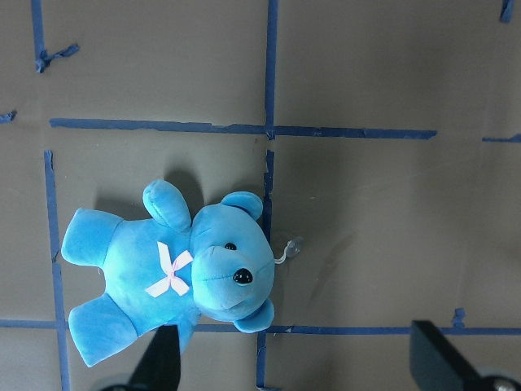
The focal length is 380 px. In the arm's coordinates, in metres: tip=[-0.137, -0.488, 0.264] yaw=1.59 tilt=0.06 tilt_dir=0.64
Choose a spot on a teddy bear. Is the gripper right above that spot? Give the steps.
Teddy bear: at (170, 273)
Going straight down, the gripper lands at: (267, 209)
Offset right in the picture ≈ -0.100 m
Offset up in the picture ≈ -0.050 m
Picture right, in the arm's axes = (cos(yaw), sin(yaw)) = (cos(1.59), sin(1.59)) = (-0.019, 1.000)
Picture up, in the arm's axes = (-sin(yaw), cos(yaw)) = (-1.000, -0.019)
Move = offset right × picture right + offset up × picture up = -0.100 × (-0.019, 1.000) + (-0.050) × (-1.000, -0.019) = (0.052, -0.099) m
New position = tip + move = (-0.137, -0.488) + (0.052, -0.099) = (-0.085, -0.587) m
Length of the move = √(0.052² + (-0.099)²) = 0.112 m
Lined up (within 0.02 m)? 0.112 ≥ 0.02, so no
